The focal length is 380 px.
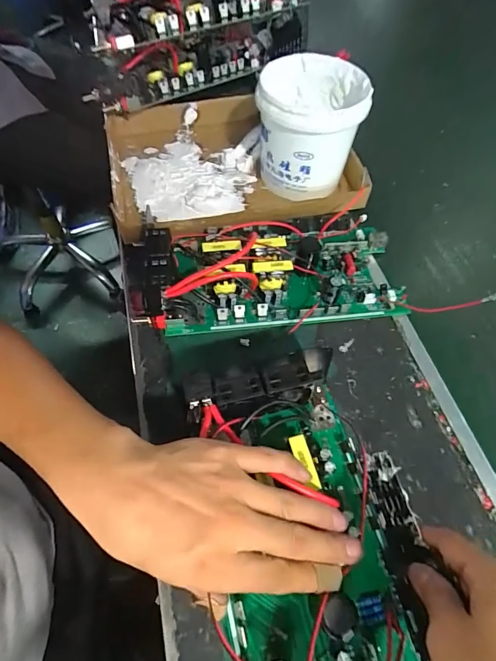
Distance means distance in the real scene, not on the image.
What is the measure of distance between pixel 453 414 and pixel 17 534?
410 mm

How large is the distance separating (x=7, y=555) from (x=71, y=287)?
1098 mm

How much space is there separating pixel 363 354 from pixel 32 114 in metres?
0.902

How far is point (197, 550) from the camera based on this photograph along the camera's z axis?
20.9cm

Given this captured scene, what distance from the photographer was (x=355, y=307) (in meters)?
0.400

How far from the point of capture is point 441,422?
347 mm

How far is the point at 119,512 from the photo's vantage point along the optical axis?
0.716 feet

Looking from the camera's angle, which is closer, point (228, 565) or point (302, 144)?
point (228, 565)

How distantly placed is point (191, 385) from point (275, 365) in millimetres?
70

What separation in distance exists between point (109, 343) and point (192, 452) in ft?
3.392

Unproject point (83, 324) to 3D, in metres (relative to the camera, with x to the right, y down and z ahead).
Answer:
(-0.533, -0.018, 1.220)

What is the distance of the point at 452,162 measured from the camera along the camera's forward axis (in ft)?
2.791

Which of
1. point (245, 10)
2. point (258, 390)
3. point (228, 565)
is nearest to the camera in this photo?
point (228, 565)

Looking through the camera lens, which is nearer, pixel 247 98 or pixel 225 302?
pixel 225 302

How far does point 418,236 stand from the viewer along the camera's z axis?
3.415 feet

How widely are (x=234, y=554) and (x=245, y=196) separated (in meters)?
0.408

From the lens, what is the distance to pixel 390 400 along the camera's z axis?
0.355 meters

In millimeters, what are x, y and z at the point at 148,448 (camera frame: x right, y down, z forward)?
(-66, 78, 248)

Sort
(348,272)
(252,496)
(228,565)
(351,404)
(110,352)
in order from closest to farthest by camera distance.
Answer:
(228,565) → (252,496) → (351,404) → (348,272) → (110,352)

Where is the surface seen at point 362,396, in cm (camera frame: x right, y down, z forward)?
(10.8, 6.2, 35.5)

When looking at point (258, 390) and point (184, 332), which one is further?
point (184, 332)

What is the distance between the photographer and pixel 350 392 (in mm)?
355

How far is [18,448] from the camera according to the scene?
0.245 m
